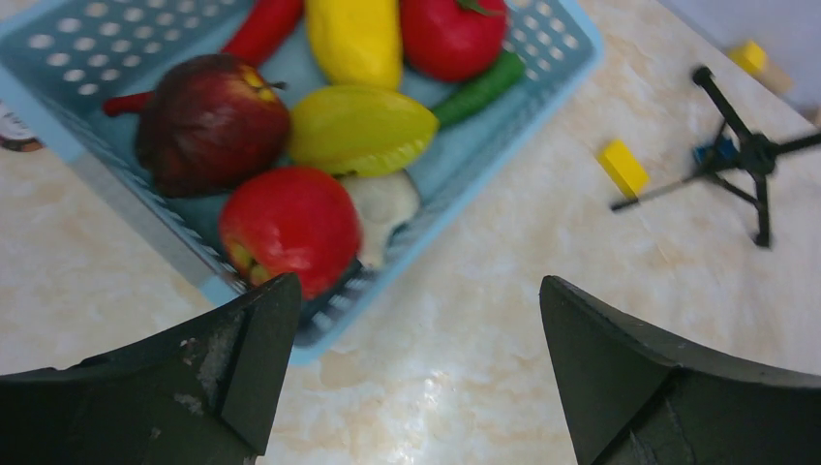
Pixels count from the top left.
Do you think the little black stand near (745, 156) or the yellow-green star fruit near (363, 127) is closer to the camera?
yellow-green star fruit
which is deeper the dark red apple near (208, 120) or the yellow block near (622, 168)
yellow block
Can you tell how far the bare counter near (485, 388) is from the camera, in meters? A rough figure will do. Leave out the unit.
0.32
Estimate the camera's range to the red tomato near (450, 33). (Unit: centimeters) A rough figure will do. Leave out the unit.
28
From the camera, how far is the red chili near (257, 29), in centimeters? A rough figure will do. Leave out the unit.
27
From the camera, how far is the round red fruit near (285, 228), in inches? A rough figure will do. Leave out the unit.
9
